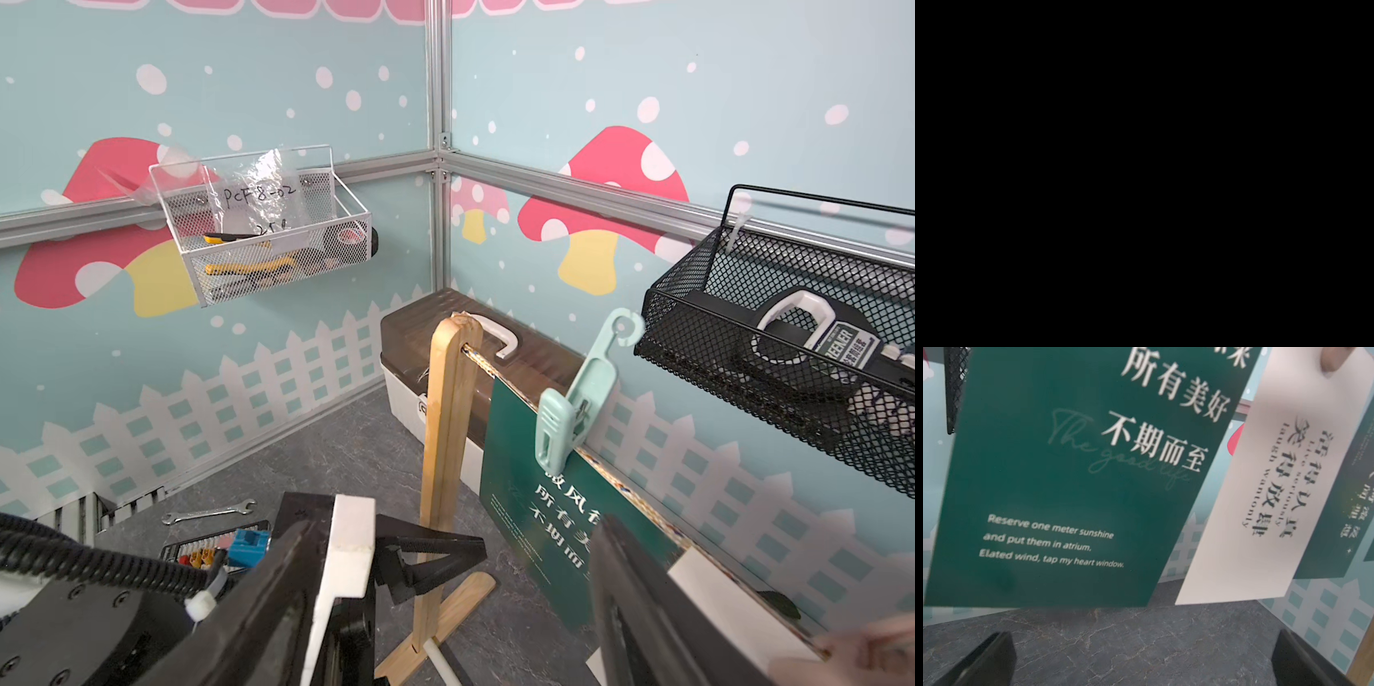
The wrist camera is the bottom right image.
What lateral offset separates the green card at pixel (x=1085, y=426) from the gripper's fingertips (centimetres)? Approximately 2.1 centimetres to the left.
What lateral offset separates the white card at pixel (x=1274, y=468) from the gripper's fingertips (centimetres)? Approximately 7.9 centimetres to the right.
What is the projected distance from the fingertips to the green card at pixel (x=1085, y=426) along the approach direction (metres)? 0.038 metres from the fingertips.
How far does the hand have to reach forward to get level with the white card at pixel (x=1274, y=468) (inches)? Around 3.5 inches forward.
